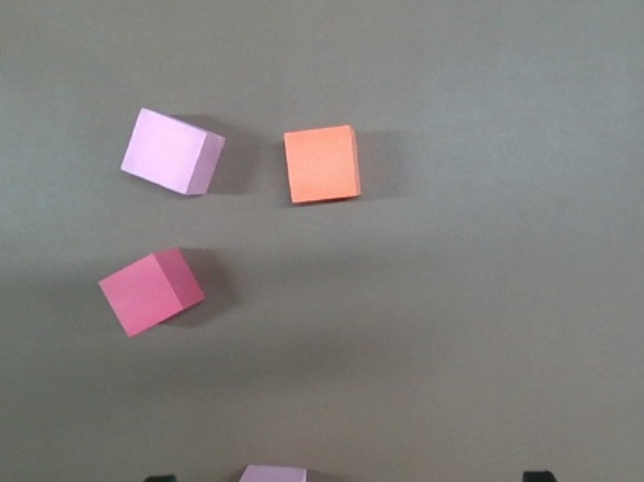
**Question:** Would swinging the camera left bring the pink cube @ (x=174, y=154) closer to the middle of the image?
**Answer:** yes

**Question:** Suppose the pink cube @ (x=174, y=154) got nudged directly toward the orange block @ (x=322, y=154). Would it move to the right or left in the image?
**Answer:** right

